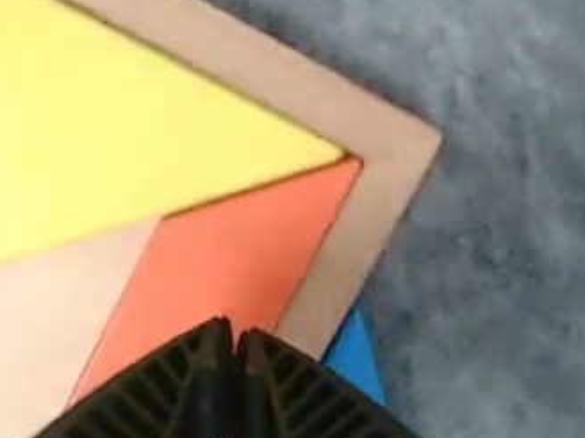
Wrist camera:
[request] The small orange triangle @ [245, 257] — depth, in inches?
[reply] 5.3 in.
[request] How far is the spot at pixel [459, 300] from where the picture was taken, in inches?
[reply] 5.8 in.
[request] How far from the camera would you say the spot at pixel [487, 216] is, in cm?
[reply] 14.5 cm.
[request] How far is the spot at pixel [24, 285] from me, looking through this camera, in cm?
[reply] 14.1 cm.
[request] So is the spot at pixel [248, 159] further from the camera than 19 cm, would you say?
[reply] No.
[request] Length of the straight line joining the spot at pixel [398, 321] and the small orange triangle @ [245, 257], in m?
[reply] 0.034 m.
